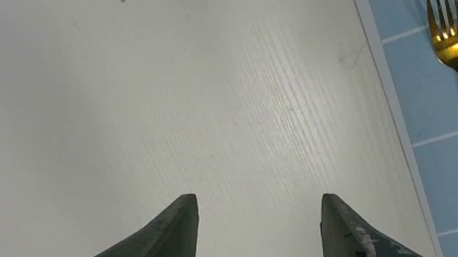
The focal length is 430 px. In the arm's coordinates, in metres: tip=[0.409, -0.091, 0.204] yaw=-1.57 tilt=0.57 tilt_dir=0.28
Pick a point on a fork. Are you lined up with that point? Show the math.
Fork: pixel (449, 36)
Going straight down, the gripper lands at: (302, 90)
Gap right in the image ≈ 0.100 m
Gap up in the image ≈ 0.042 m
Image right, in the arm's axes = (cos(yaw), sin(yaw)) = (cos(-1.57), sin(-1.57)) = (0.001, -1.000)
Image up, in the arm's axes = (-sin(yaw), cos(yaw)) = (1.000, 0.001)
Move = gap right × image right + gap up × image up = 0.100 × (0.001, -1.000) + 0.042 × (1.000, 0.001) = (0.042, -0.100) m
Target = tip + move = (0.409, -0.091) + (0.042, -0.100) = (0.451, -0.191) m
Distance to move = √(0.042² + (-0.100)²) = 0.108 m
Lined up (within 0.02 m)? 0.108 ≥ 0.02, so no
